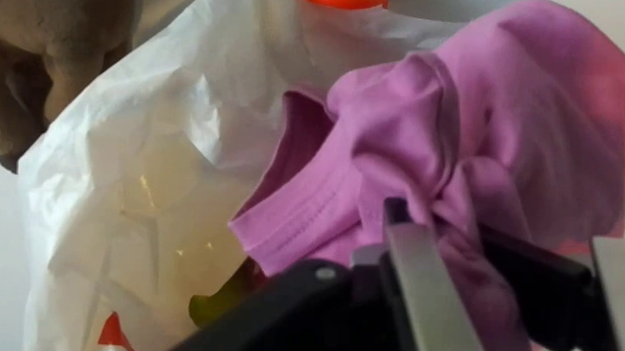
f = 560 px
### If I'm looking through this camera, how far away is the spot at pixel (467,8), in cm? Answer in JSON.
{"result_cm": 34.1}

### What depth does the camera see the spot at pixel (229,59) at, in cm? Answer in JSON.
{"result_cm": 26.8}

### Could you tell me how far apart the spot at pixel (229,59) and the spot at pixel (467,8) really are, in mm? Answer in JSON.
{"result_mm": 161}

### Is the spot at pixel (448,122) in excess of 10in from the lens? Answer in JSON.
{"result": false}

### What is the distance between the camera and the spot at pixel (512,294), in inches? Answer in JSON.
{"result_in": 4.8}

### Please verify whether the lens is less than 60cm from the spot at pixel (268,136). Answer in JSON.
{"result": true}

